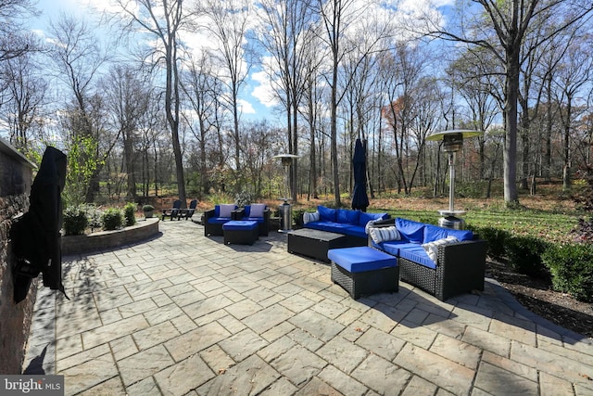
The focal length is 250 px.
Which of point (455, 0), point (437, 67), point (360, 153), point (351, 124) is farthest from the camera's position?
point (351, 124)

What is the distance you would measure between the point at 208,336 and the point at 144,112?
63.3 feet

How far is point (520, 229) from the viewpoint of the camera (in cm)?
620

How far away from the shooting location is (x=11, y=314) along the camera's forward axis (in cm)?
183

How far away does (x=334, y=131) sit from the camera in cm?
1071

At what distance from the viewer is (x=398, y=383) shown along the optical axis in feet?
5.72

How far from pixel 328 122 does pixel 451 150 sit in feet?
56.3

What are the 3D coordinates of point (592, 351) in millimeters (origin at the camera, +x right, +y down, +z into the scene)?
(2456, 1268, 2084)

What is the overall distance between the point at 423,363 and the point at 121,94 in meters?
20.8

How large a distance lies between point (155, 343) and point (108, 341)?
430mm

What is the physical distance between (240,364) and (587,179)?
455cm

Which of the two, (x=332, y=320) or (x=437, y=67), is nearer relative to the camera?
(x=332, y=320)

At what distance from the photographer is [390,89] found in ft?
56.7

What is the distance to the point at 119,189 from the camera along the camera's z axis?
1716 centimetres

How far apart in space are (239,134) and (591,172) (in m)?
16.1

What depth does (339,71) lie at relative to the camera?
1521 centimetres

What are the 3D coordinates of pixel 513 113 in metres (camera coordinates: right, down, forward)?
(7.74, -3.00, 8.95)

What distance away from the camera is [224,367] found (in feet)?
6.22

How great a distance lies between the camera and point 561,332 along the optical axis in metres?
2.36

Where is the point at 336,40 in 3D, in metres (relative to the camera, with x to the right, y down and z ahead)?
(1.62, -6.35, 10.12)

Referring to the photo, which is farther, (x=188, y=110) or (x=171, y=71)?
(x=188, y=110)

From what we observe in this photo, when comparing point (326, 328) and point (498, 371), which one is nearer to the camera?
point (498, 371)

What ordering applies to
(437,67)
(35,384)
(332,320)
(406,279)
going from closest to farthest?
(35,384) < (332,320) < (406,279) < (437,67)
